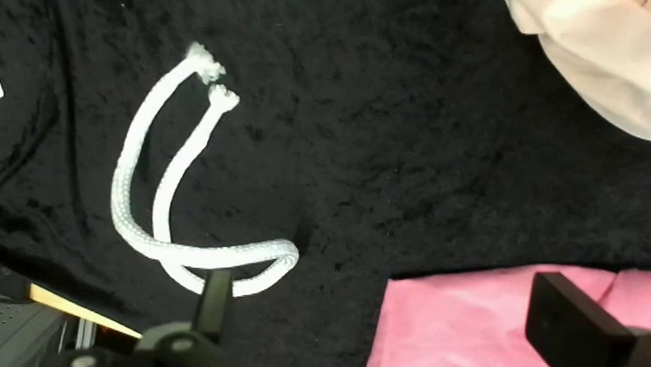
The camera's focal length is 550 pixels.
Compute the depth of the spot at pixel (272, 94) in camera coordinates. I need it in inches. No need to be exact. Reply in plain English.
I'd estimate 17 inches.
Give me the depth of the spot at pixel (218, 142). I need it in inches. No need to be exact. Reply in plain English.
I'd say 17 inches.
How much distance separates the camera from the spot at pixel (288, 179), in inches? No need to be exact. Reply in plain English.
18 inches from the camera.
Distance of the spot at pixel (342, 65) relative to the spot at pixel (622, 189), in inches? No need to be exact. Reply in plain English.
roughly 9 inches
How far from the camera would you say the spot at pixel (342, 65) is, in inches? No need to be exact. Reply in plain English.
Roughly 16 inches.
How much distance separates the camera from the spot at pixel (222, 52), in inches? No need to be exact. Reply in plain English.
About 17 inches.
